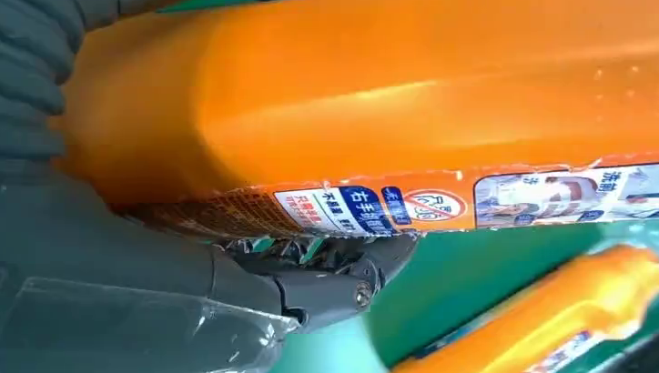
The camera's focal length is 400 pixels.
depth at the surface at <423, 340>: 36.1 cm
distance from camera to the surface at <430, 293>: 33.0 cm
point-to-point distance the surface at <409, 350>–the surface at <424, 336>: 2.0 cm
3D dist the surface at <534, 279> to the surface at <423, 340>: 11.4 cm
